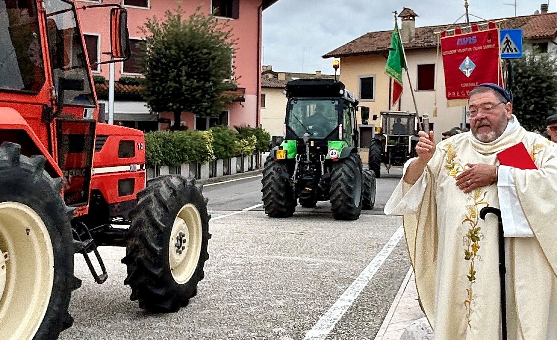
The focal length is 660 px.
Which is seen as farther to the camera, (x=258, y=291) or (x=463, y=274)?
(x=258, y=291)

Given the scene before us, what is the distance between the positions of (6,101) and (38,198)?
753 millimetres

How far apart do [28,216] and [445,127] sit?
34458mm

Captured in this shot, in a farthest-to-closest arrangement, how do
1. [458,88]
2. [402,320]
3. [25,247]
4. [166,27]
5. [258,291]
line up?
[166,27] → [458,88] → [258,291] → [402,320] → [25,247]

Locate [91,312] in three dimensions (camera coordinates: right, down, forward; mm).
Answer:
(-1528, 1172, 5438)

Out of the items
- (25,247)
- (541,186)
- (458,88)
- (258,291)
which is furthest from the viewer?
(458,88)

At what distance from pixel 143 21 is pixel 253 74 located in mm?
5906

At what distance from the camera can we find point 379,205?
15191 millimetres

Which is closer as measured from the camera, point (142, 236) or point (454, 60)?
point (142, 236)

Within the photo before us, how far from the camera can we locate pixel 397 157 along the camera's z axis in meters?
25.3

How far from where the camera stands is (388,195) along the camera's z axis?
17.1 m

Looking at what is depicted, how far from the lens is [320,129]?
12.9 meters

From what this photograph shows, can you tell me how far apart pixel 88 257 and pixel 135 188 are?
120 cm

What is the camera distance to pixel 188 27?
79.9ft

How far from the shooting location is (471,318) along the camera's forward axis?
9.37 feet

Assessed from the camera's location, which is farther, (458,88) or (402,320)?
(458,88)

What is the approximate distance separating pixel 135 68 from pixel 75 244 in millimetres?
24843

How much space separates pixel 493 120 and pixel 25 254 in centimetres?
251

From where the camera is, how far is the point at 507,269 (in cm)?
289

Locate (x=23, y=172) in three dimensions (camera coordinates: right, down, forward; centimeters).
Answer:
(-129, 1, 339)

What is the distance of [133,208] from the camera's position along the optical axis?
203 inches

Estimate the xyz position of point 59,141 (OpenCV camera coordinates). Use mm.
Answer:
(-1482, -191, 4527)

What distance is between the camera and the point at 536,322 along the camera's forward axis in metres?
2.76
